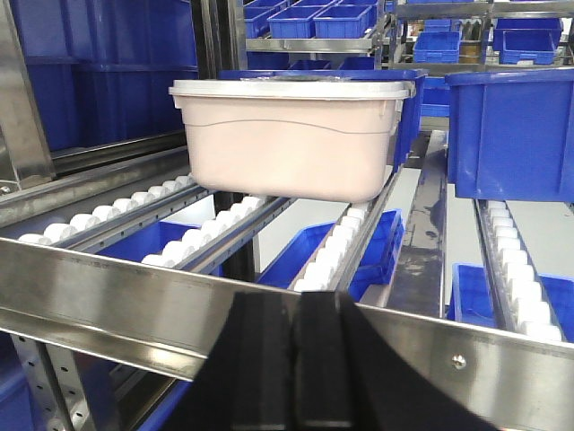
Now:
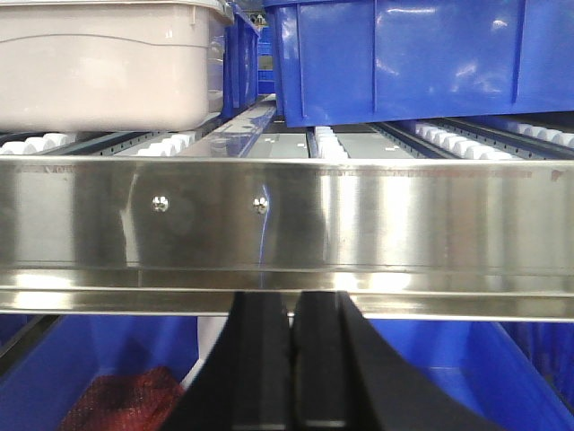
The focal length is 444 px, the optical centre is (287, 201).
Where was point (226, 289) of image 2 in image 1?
hidden
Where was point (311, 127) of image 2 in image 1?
[483, 201]
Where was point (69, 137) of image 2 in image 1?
[263, 201]
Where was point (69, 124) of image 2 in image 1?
[264, 190]
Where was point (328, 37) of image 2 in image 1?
[514, 114]
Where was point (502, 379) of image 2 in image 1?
out of view
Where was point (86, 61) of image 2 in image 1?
[285, 142]
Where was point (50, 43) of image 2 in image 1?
[258, 126]
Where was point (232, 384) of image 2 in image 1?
on the gripper
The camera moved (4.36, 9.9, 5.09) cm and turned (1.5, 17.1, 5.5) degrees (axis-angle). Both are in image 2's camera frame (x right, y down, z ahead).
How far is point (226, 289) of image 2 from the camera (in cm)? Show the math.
Same point in image 1: hidden, so can't triangulate
Depth by eye ≈ 27.1 cm
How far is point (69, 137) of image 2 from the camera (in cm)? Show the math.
Same point in image 1: (263, 201)
Lens distortion: small
Corrected for the turn = (263, 201) rotated by (-1.5, -17.1, -5.5) degrees = (125, 222)
Parallax in y = 222 - 137 = 85 px
Pixels from centre = 222 - 201 = 21 px
Depth = (focal length · move down - pixels from centre · move ahead) / parallax = (444 · 9.9 - 21 · 5.09) / 85 = (4395.6 - 106.89) / 85 = 4288.71 / 85 = 50.5 cm
